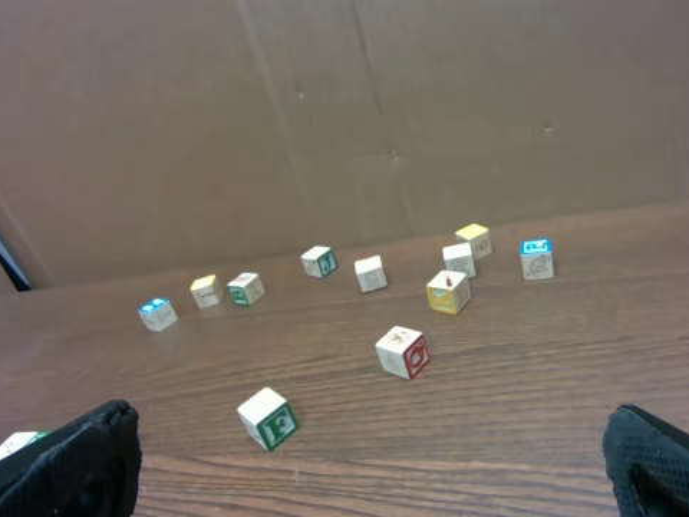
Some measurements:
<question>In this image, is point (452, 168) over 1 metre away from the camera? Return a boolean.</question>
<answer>false</answer>
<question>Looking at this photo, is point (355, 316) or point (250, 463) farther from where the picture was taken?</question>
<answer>Point (355, 316) lies farther out.</answer>
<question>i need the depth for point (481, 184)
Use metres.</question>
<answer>I'd say 0.577 metres.</answer>
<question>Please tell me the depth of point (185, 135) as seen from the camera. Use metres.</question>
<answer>Point (185, 135) sits about 0.692 metres away.</answer>
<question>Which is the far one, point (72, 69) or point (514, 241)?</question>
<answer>Probably point (72, 69).</answer>
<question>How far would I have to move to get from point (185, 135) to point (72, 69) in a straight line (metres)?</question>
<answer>About 0.192 metres apart.</answer>
